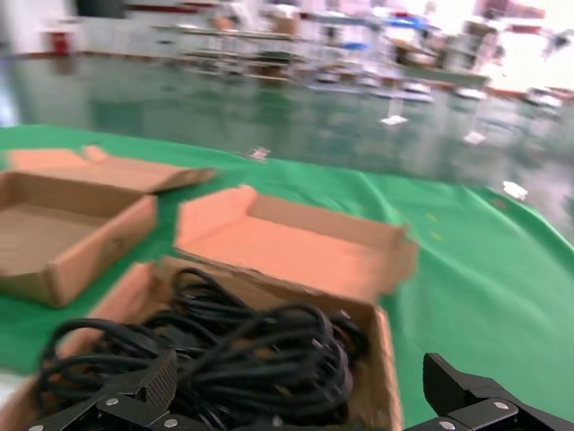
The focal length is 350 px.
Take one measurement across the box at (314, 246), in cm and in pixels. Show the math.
Physical span ≈ 26.4 cm
Endpoints: (179, 212), (411, 272)
Span in the image = √((411 − 179)² + (272 − 212)²) = 240 px
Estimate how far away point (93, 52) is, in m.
6.046
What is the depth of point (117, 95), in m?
4.464
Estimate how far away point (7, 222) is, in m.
0.491
